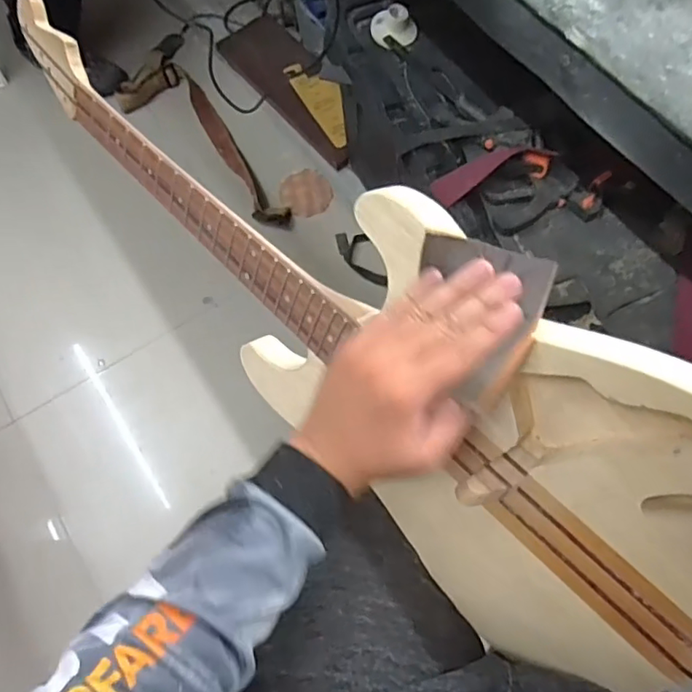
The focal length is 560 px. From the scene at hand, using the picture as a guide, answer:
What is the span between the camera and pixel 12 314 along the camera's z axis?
48.97 inches

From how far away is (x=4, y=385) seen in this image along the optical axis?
3.842ft

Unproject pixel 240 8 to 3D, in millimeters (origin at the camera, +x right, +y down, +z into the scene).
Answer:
(-292, -938, 1566)

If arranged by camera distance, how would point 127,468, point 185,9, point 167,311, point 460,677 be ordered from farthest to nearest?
point 185,9
point 167,311
point 127,468
point 460,677

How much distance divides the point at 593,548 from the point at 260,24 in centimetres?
159.3

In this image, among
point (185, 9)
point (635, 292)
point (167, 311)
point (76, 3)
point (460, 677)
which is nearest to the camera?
point (460, 677)

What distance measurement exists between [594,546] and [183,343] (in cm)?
99.4

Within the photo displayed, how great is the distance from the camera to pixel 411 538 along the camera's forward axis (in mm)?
521

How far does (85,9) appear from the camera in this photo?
4.654 feet

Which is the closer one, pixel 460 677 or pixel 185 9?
pixel 460 677

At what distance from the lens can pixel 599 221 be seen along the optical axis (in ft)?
2.866

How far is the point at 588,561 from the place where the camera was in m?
0.408

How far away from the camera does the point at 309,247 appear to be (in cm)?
130.1

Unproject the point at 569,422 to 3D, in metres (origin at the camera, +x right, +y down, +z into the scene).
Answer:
(0.164, 0.056, 0.414)

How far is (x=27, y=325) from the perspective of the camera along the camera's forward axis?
1.229 metres

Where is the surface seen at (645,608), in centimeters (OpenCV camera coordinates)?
(20.7, 18.2, 39.1)

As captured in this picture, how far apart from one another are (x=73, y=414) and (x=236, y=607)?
95.5 centimetres

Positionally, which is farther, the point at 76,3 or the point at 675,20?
the point at 76,3

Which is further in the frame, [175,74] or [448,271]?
[175,74]

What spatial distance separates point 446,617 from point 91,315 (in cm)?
103.8

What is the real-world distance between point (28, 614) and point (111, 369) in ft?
1.567

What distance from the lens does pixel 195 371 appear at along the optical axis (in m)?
1.207

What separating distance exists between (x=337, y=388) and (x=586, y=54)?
0.386 metres
